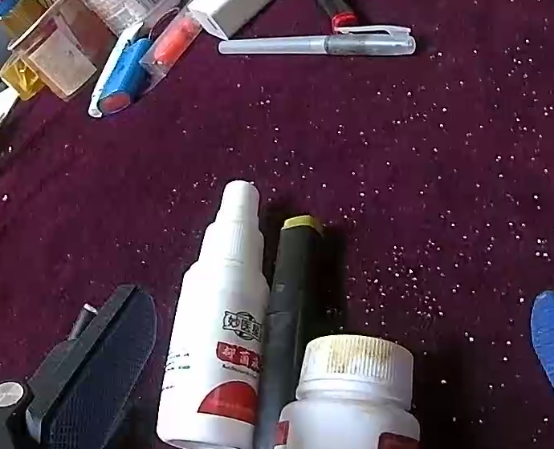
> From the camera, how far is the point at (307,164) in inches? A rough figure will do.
around 8 in
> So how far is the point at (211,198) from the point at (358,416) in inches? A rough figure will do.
around 6 in
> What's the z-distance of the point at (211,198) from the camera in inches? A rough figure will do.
around 9 in
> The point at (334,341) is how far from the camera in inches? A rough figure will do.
around 5 in
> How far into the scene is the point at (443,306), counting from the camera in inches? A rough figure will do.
around 5 in
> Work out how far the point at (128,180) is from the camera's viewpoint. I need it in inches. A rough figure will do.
around 11 in
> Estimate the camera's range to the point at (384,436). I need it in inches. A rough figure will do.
around 4 in
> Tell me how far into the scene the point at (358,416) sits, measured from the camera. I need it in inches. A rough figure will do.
around 4 in
